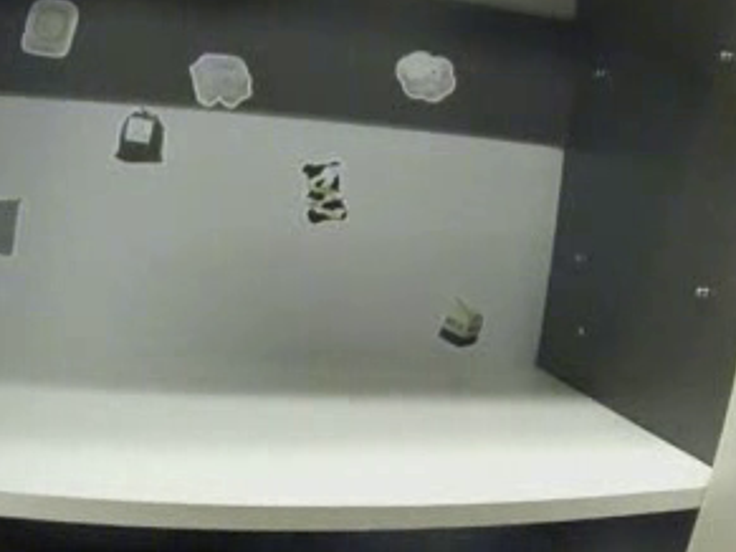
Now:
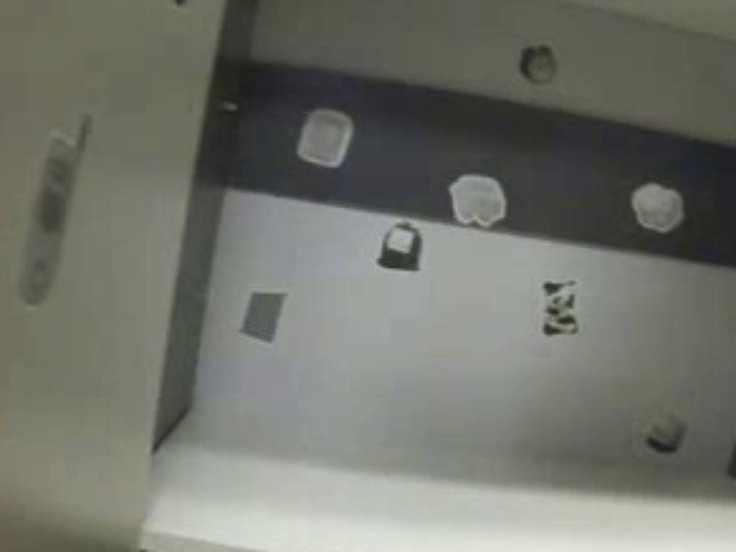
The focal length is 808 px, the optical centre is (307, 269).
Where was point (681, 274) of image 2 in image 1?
[458, 149]
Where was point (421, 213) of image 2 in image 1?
[159, 100]
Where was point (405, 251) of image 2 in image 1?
[146, 142]
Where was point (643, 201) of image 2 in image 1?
[409, 70]
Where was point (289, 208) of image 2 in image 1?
[18, 107]
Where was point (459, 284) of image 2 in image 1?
[208, 175]
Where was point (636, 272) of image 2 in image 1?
[406, 149]
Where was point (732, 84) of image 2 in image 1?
out of view
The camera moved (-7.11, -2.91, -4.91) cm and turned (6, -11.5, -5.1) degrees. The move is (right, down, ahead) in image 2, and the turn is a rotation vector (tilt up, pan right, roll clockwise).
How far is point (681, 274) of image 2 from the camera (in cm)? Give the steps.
Same point in image 1: (458, 149)
Lens distortion: too large to triangulate
Estimated depth ≈ 62.7 cm
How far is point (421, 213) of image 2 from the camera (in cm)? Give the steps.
Same point in image 1: (159, 100)
Lens distortion: too large to triangulate
Estimated depth ≈ 63.7 cm
